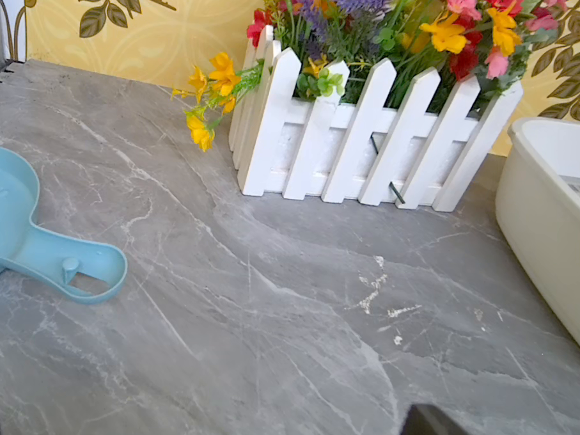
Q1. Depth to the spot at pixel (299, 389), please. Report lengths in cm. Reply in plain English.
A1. Measured from the camera, the spot at pixel (299, 389) is 24.8 centimeters away.

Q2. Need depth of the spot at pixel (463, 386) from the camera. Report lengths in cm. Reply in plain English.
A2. The distance between the lens and the spot at pixel (463, 386) is 28.9 centimeters.

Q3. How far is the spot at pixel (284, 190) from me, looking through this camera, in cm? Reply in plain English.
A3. The camera sees the spot at pixel (284, 190) at a depth of 37.4 centimeters.

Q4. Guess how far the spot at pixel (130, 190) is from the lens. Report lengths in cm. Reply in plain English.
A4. The camera sees the spot at pixel (130, 190) at a depth of 32.4 centimeters.

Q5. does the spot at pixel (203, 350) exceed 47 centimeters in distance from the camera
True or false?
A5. False

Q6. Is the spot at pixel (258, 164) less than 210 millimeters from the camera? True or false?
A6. False

